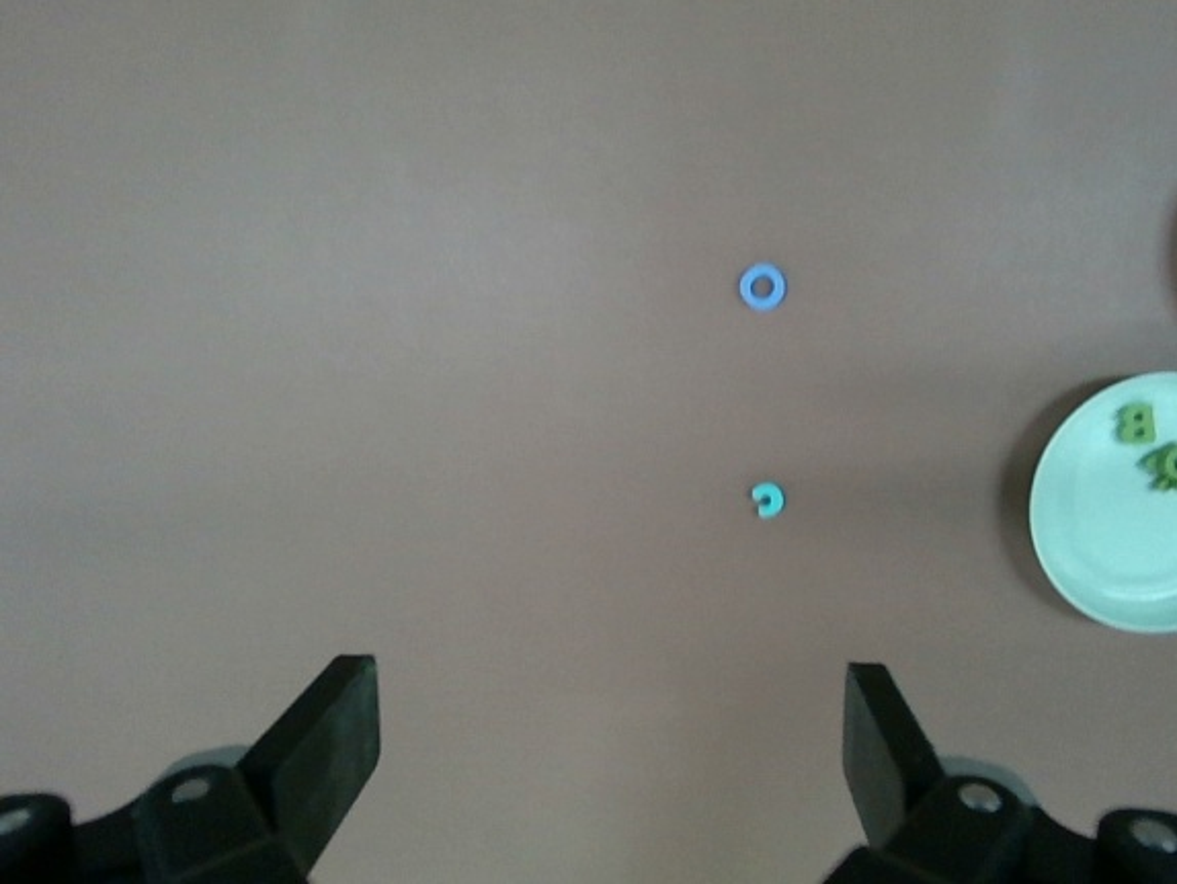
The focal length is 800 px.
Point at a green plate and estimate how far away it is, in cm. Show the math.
Location: (1145, 556)
Endpoints: (1163, 374), (1163, 630)
Span in the image = 630 - 374 = 256 px
True span: about 19.7 cm
Depth = focal length * true span / span in the image = 800 * 19.7 / 256 = 61.6 cm
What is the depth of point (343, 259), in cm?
60.2
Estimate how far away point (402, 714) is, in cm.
64.5
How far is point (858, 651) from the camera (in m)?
0.63
